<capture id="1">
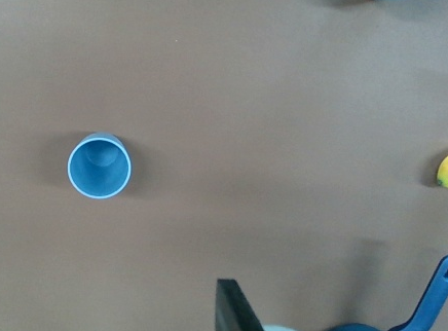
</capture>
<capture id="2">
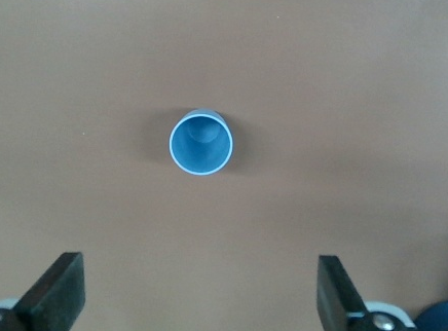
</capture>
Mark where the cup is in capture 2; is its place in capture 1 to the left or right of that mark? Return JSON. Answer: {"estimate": "left"}
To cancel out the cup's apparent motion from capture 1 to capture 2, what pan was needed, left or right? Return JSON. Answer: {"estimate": "right"}
